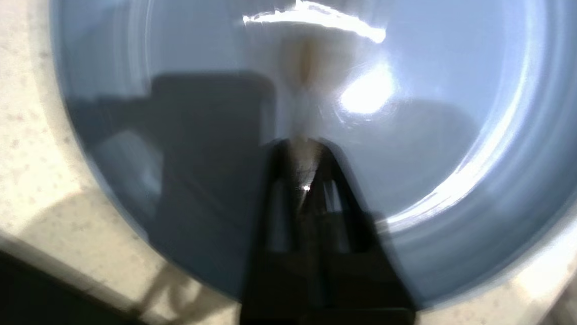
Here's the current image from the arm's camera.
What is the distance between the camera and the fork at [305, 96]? Approx. 12.7 centimetres.
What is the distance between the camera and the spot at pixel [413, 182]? Approx. 13.3 centimetres.
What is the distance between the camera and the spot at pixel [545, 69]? Approx. 12.3 centimetres.
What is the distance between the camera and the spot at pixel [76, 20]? Approx. 11.1 centimetres.
